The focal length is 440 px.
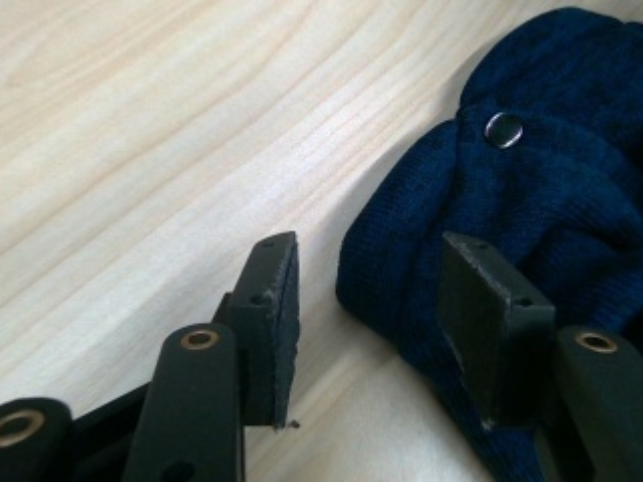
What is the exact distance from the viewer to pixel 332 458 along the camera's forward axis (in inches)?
4.99

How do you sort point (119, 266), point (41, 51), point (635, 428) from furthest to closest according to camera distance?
point (41, 51)
point (119, 266)
point (635, 428)

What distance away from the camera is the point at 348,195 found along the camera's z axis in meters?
0.15

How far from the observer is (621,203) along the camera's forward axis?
0.420 ft

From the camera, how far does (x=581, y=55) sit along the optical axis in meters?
0.16

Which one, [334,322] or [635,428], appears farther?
[334,322]

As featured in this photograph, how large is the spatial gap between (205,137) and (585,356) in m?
0.13

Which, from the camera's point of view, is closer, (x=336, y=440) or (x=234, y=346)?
(x=234, y=346)

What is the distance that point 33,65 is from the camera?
158mm

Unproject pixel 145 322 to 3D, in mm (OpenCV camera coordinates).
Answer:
(-53, 25, 133)

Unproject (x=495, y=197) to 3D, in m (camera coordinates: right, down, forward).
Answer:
(0.054, -0.013, 0.135)

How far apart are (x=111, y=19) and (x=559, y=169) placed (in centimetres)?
17.1

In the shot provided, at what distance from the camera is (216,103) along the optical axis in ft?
0.53

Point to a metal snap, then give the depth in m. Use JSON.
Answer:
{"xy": [507, 131], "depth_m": 0.145}

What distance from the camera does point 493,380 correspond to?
0.07 metres

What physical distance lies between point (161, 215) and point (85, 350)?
4.7 cm

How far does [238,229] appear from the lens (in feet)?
0.48

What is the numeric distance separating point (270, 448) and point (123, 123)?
0.389ft
